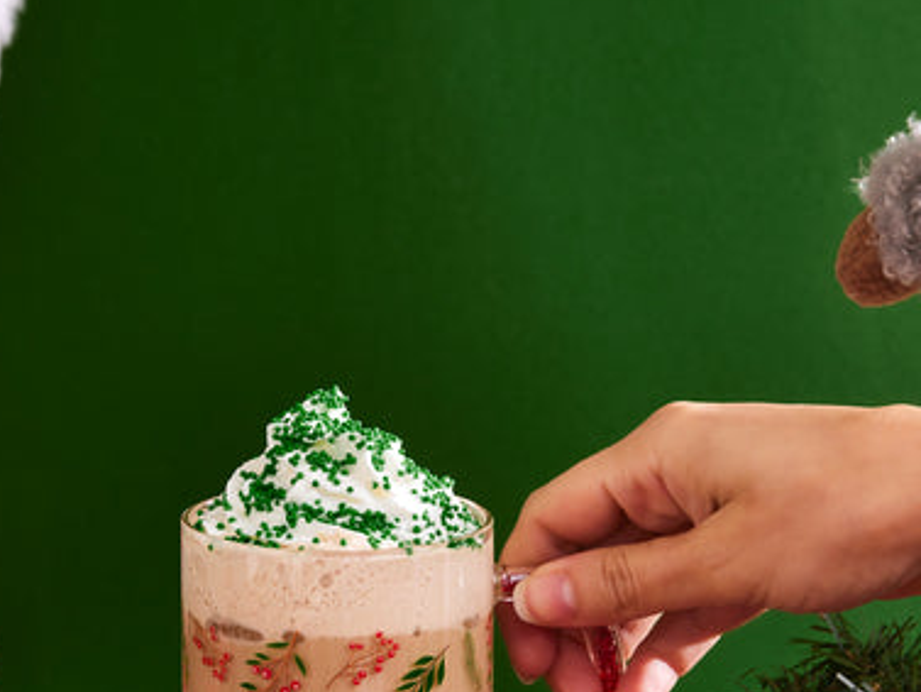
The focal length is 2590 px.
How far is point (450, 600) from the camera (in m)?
0.686
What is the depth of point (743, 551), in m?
0.718
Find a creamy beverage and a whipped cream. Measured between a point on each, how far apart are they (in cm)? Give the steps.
Creamy beverage: pixel (338, 683), depth ≈ 67.5 cm
Whipped cream: pixel (335, 487), depth ≈ 68.1 cm
Gap across the image ≈ 5.1 cm
Depth gap = 68.1 - 67.5 = 0.6 cm
Straight-line distance = sqrt(gap across the image^2 + depth gap^2) = sqrt(5.1^2 + 0.6^2) = 5.1 cm
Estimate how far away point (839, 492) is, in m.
0.714
